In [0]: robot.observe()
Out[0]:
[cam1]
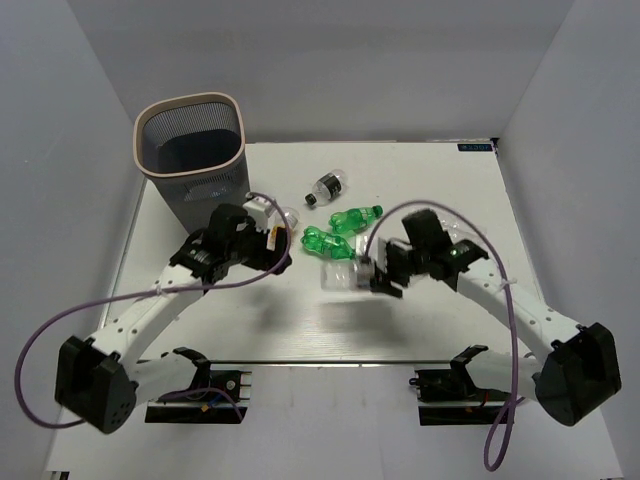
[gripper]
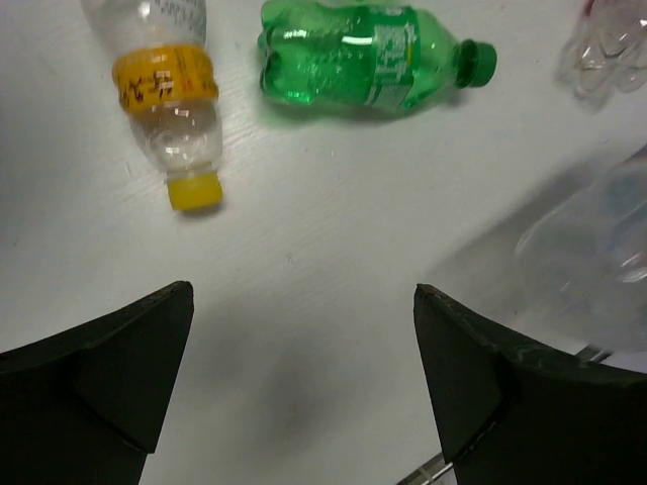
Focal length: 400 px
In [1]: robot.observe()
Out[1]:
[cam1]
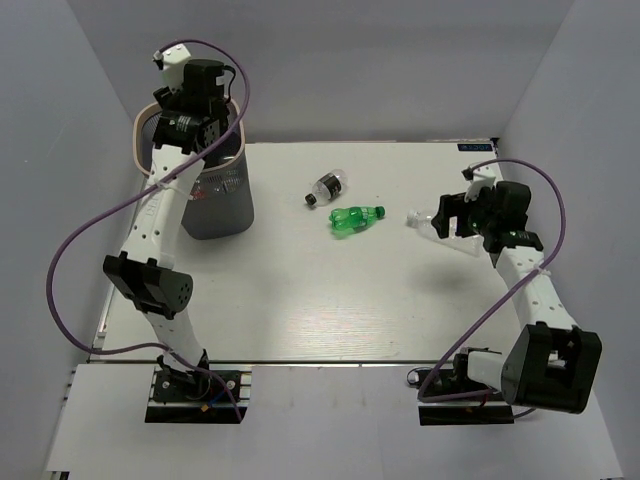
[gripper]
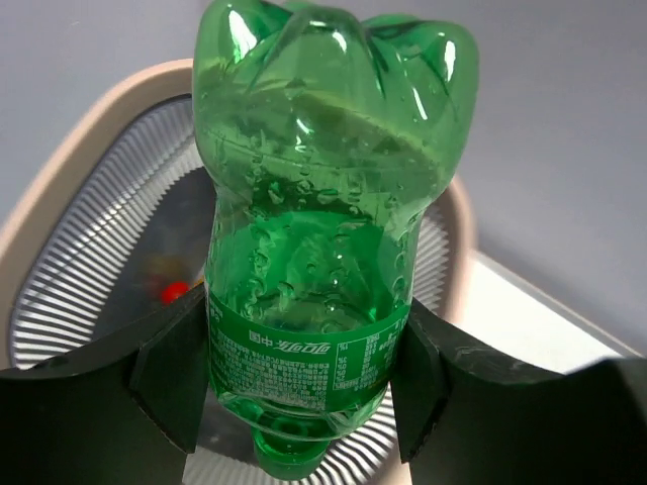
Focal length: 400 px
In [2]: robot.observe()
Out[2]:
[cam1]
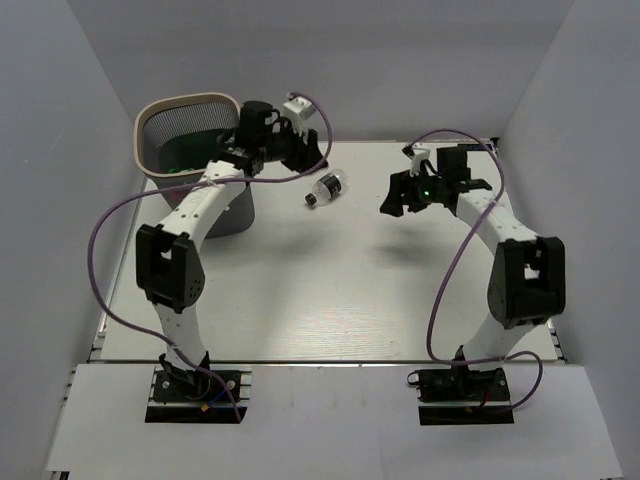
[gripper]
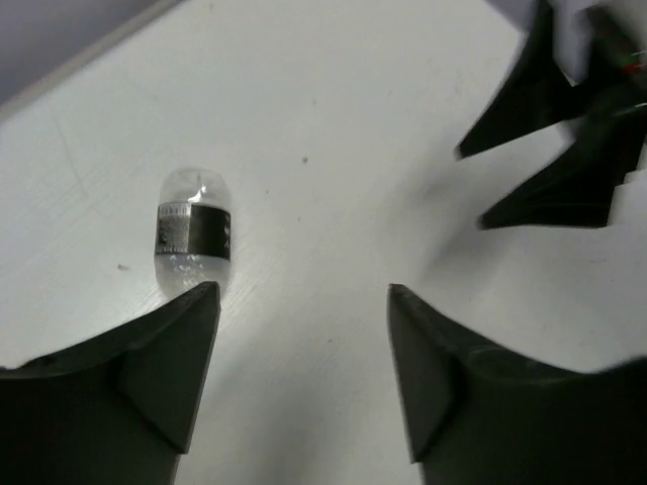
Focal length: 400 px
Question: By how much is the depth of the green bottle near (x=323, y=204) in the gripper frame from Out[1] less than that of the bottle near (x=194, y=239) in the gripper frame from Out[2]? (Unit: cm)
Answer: 22.0

